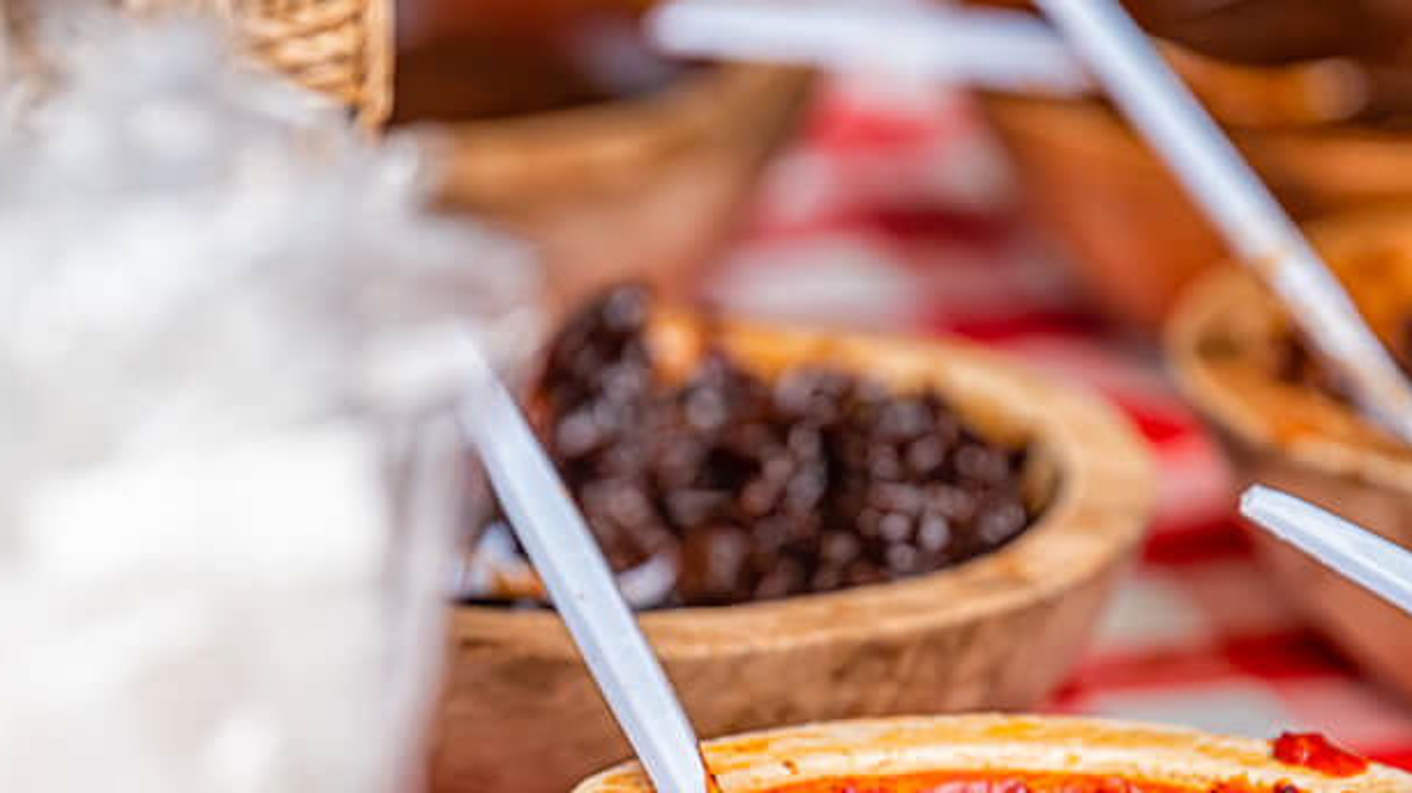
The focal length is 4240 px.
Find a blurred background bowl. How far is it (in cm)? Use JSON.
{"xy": [815, 635], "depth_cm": 60.8}
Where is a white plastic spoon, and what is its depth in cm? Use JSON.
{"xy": [977, 54], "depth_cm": 86.7}
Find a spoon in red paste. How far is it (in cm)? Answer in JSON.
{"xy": [624, 665], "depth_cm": 55.3}
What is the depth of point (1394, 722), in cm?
71.7
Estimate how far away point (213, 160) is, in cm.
43.8
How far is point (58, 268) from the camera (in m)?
0.425
